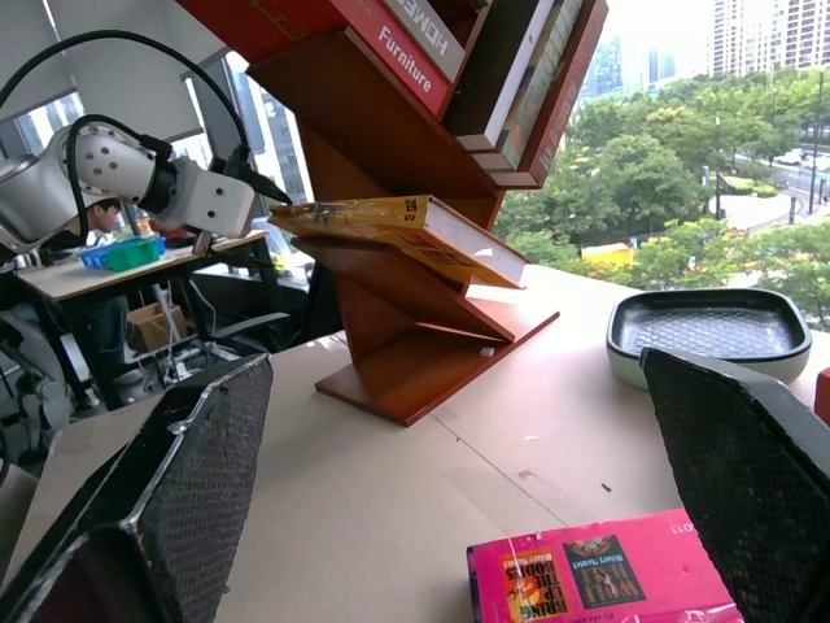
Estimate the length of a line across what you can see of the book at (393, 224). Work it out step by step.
True span: about 21.0 cm
Endpoints: (318, 202), (527, 263)
Span in the image = sqrt((527 - 318)^2 + (263 - 202)^2) = 218 px
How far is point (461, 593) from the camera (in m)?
0.30
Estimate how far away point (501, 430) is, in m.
0.45
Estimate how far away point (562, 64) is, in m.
0.51
